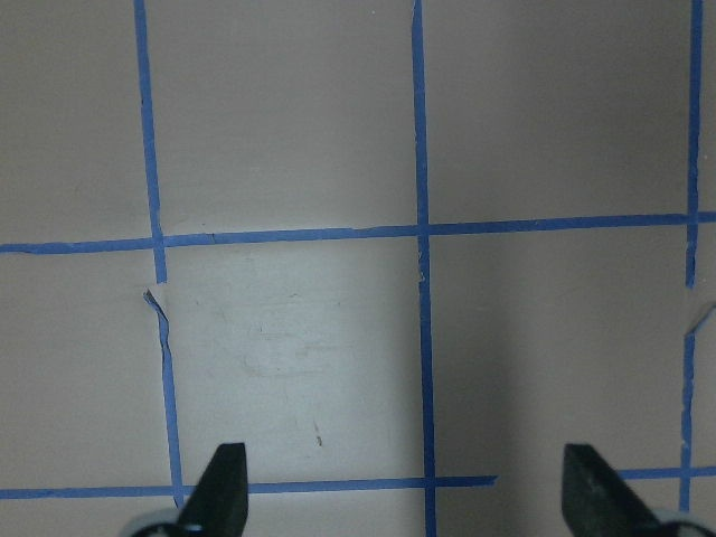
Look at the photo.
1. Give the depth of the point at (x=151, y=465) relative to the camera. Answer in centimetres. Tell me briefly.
The camera is separated from the point at (x=151, y=465) by 49.7 centimetres.
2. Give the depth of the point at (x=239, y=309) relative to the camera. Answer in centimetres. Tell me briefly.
The point at (x=239, y=309) lies at roughly 47.9 centimetres from the camera.
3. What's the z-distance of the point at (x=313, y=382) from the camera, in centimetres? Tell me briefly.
The distance from the camera to the point at (x=313, y=382) is 48.5 centimetres.
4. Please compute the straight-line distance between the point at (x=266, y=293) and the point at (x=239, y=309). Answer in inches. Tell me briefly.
The point at (x=239, y=309) lies at a distance from the point at (x=266, y=293) of about 1.1 inches.
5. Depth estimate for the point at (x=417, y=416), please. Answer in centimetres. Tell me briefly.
Relative to the camera, the point at (x=417, y=416) sits at a depth of 48.7 centimetres.
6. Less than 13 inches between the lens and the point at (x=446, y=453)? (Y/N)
N.
